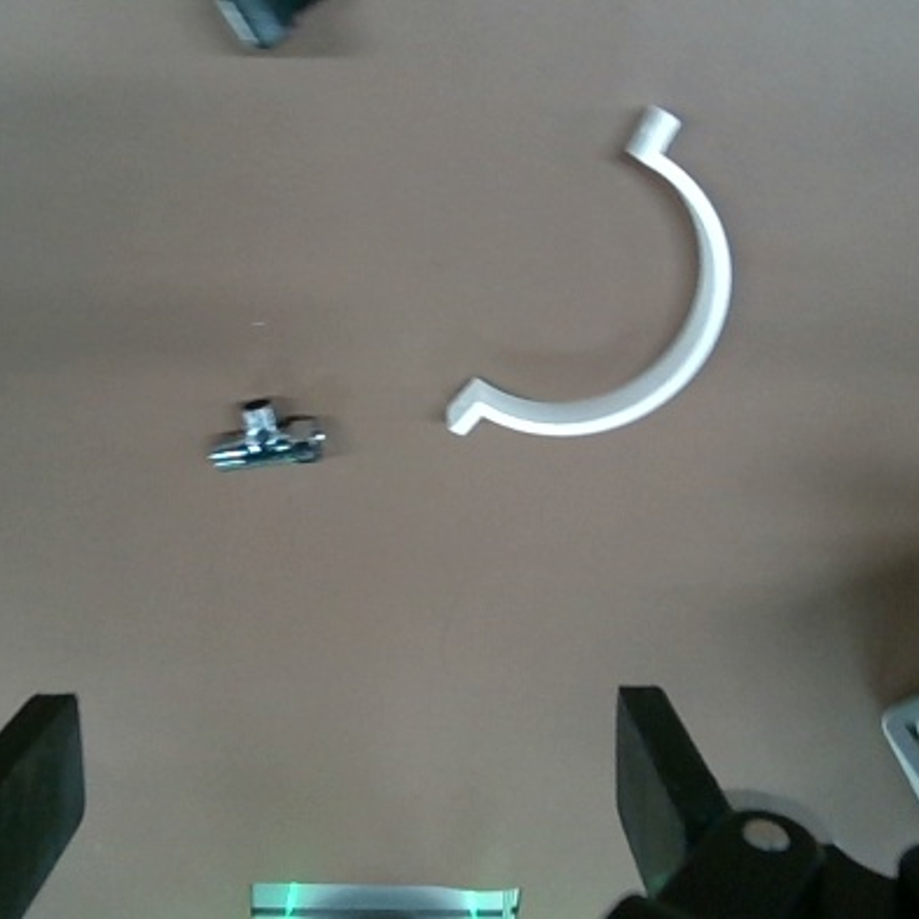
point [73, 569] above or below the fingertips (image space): Above.
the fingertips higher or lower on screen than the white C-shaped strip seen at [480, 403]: Lower.
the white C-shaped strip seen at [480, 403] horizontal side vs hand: Right.
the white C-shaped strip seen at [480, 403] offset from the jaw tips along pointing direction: 32 cm.
